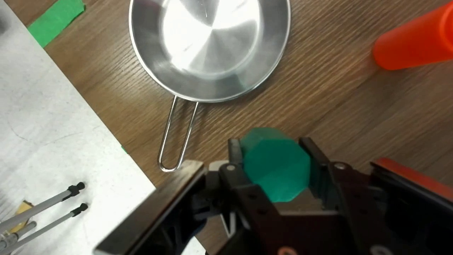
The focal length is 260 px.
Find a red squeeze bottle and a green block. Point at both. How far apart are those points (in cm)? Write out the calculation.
Red squeeze bottle: pixel (416, 45), depth ≈ 17.3 cm
Green block: pixel (276, 158), depth ≈ 15.0 cm
Gap across the image ≈ 12.1 cm
Depth gap = 17.3 - 15.0 = 2.3 cm
Straight-line distance = √(gap across the image² + depth gap²) = √(12.1² + 2.3²) = 12.3 cm
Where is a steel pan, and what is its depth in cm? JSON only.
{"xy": [210, 43], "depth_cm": 24.6}
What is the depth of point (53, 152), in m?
0.980
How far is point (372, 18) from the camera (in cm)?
23.5
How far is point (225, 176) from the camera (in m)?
0.119
